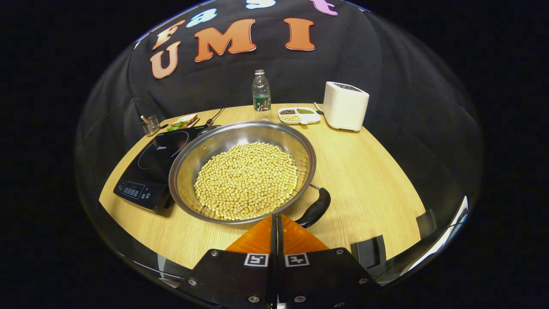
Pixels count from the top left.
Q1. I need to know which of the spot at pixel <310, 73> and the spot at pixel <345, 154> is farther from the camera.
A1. The spot at pixel <310, 73>.

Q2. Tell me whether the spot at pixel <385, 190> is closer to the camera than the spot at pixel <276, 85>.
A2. Yes

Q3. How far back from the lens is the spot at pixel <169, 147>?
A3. Its depth is about 302 mm.

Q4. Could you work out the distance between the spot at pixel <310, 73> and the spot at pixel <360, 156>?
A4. 593 mm or so.

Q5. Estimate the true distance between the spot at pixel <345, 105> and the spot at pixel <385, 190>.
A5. Close to 294 mm.

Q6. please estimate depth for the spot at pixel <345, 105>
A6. Maybe 350 mm.

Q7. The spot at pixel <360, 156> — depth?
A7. That's 317 mm.

